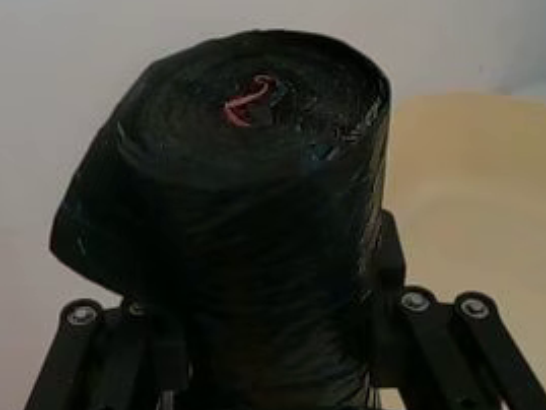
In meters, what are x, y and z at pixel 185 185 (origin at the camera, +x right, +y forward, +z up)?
(-0.013, 0.122, 0.003)

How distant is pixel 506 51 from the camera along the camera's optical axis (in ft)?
2.72

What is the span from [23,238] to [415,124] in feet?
1.07

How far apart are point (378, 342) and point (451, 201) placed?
0.47 meters

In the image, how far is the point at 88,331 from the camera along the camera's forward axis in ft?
0.48

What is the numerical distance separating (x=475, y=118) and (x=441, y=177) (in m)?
0.05

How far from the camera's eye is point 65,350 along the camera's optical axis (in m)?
0.14

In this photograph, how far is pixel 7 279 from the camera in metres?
0.35

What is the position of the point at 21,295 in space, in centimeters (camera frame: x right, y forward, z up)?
(-11.5, 36.3, -4.1)

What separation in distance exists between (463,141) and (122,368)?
0.49m

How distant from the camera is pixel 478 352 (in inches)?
5.70

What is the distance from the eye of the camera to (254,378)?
149mm

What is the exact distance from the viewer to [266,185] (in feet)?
0.40

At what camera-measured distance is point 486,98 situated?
22.52 inches

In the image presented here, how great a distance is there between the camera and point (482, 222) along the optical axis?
0.58 m

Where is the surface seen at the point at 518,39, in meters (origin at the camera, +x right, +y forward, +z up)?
(0.262, 0.853, 0.177)
